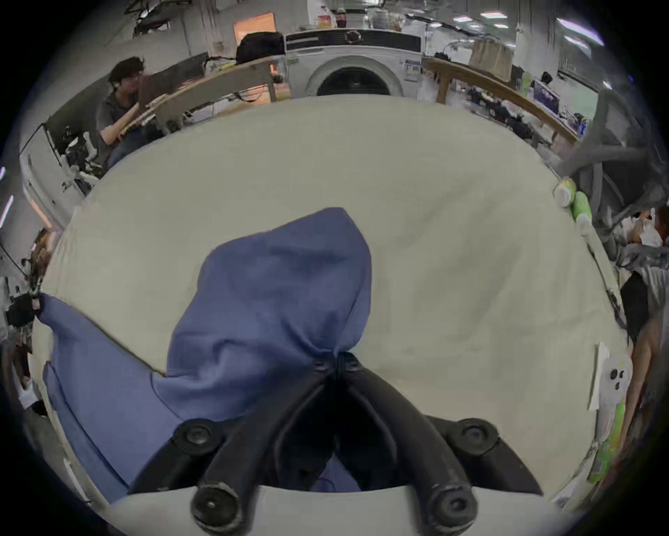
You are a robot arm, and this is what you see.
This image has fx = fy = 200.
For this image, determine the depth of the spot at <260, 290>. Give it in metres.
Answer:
0.115 metres
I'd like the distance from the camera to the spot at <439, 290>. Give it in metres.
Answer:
0.126 metres
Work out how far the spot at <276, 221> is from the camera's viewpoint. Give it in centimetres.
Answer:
16.5 centimetres
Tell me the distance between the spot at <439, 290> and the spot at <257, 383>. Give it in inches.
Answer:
5.1 inches
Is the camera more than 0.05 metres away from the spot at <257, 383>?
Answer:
yes
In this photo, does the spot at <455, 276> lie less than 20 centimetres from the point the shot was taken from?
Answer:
yes
